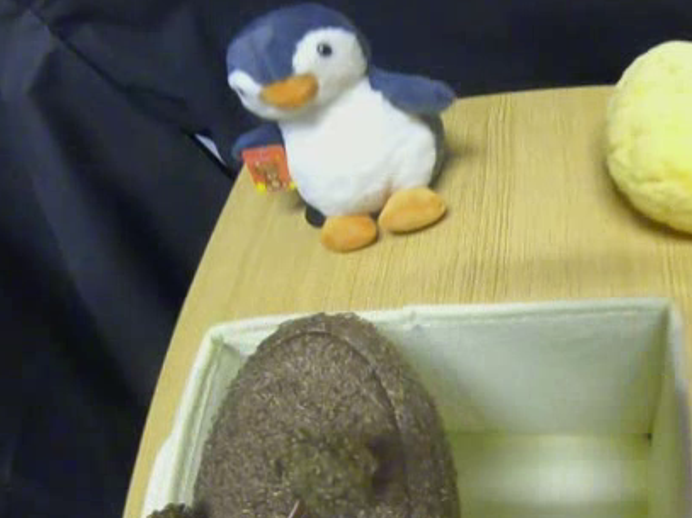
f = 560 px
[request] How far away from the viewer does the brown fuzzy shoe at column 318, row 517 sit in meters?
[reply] 0.111
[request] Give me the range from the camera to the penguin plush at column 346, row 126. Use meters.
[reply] 0.405
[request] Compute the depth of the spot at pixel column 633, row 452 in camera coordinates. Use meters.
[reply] 0.258
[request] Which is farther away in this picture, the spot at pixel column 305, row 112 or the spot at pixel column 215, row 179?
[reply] spot at pixel column 215, row 179
